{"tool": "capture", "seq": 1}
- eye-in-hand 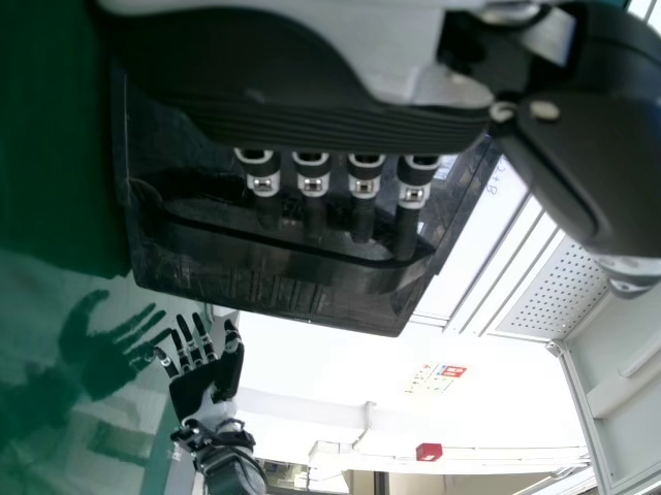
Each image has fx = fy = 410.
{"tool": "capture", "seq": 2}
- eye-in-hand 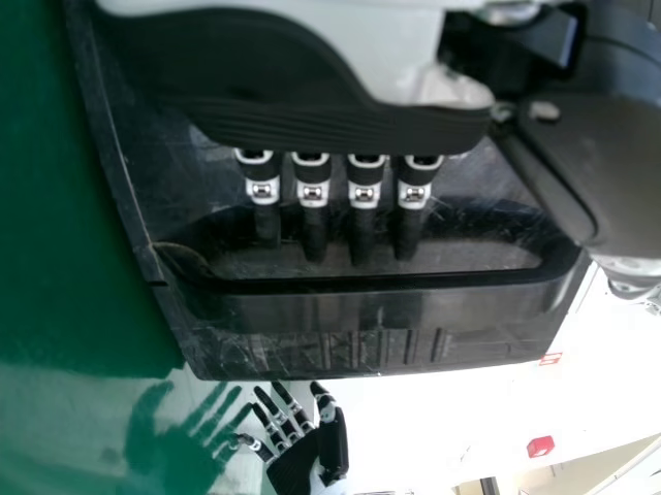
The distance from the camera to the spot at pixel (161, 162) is 6.0in.
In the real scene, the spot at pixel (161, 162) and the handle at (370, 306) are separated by 4.4in, point to point.
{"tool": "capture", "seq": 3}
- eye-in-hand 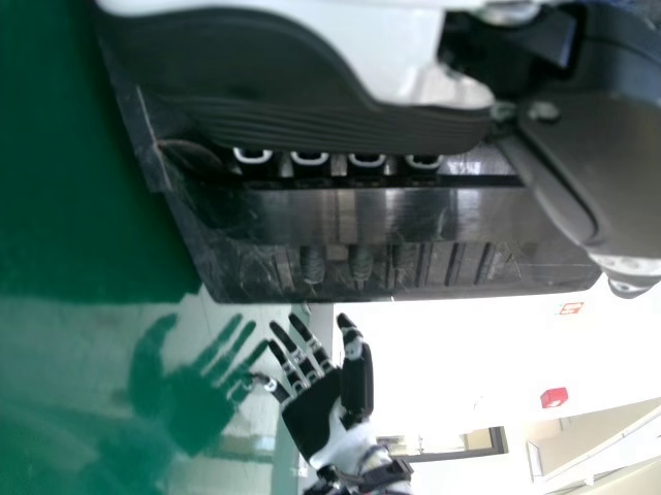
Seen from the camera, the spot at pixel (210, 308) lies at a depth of 10.6in.
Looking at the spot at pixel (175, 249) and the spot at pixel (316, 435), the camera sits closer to the spot at pixel (175, 249).
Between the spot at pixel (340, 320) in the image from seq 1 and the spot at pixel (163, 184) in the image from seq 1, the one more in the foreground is the spot at pixel (163, 184) in the image from seq 1.
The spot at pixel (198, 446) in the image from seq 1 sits 14.2in from the camera.
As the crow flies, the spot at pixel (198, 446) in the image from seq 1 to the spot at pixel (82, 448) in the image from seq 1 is 4.7in.
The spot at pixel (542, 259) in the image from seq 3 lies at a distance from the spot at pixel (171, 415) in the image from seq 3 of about 8.7in.
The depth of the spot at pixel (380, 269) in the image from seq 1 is 10.7in.
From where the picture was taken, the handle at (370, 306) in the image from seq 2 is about 7.4in away.
